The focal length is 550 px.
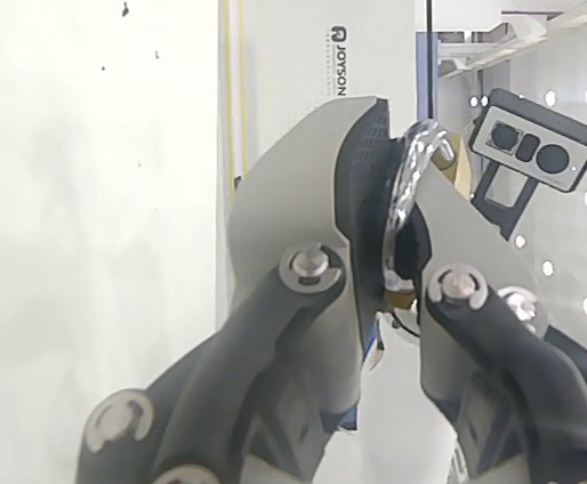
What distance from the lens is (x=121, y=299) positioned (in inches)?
18.71

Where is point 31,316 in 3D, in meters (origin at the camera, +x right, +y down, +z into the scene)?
(-0.149, 0.041, 0.353)

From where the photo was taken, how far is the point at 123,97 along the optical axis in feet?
1.461

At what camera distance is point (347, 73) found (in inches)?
121.88

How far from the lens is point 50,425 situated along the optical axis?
0.383 meters

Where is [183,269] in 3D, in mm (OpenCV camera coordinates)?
(-117, 28, 636)

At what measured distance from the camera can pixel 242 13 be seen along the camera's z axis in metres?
3.157

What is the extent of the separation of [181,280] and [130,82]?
0.779 ft

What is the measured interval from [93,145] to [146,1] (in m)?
0.151

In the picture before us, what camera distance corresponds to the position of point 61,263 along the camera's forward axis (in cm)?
38.0

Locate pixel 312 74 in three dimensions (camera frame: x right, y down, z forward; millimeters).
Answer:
(98, -973, 3143)

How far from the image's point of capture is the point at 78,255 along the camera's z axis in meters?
0.401

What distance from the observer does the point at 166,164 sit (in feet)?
1.801

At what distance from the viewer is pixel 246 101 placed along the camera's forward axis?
3289 mm

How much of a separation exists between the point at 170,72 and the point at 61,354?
279 mm
